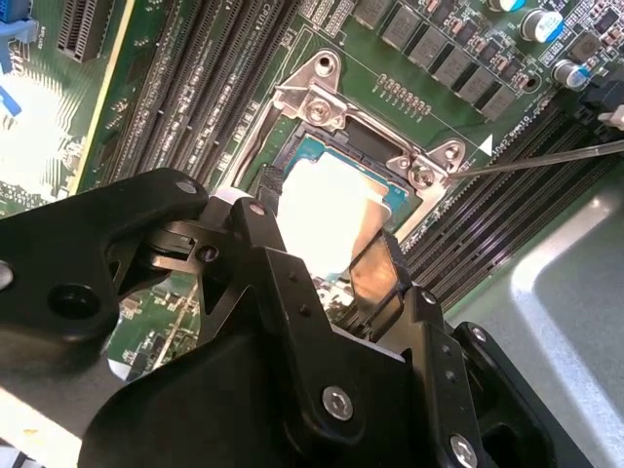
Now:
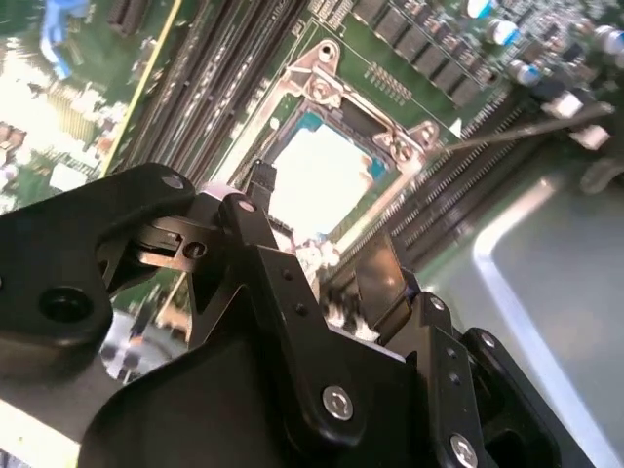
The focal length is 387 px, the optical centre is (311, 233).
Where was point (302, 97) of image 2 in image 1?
[299, 119]
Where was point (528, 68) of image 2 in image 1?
[577, 68]
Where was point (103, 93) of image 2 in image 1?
[69, 127]
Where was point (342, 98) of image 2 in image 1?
[347, 118]
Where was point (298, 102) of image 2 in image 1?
[295, 126]
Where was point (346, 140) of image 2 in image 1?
[355, 168]
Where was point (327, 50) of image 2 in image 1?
[325, 62]
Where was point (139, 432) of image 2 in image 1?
on the gripper
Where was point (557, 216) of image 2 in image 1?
[616, 245]
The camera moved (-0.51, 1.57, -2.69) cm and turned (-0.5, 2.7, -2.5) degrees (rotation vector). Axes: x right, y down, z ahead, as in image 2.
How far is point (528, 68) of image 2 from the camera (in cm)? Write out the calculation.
Same point in image 1: (577, 68)
Lens distortion: small
Corrected for the turn = (577, 68) rotated by (0.5, -2.7, 2.5) degrees = (559, 80)
Shift in x = 559 − 528 = 31 px
Pixels from centre = 559 − 311 = 248 px
Depth = (focal length × move right − pixels from centre × move ahead) ÷ shift = (387 × (-0.51) − 248 × (-2.69)) ÷ 31 = (-197.37 − (-667.12)) ÷ 31 = 469.75 ÷ 31 = 15.2 cm
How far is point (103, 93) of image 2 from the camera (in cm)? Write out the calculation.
Same point in image 1: (69, 127)
Lens distortion: small
Corrected for the turn = (69, 127) rotated by (0.5, -2.7, 2.5) degrees = (47, 109)
Shift in x = 47 − 103 = -56 px
Pixels from centre = 47 − 311 = -264 px
Depth = (focal length × move right − pixels from centre × move ahead) ÷ shift = (387 × (-0.51) − (-264) × (-2.69)) ÷ (-56) = (-197.37 − 710.16) ÷ (-56) = -907.53 ÷ (-56) = 16.2 cm
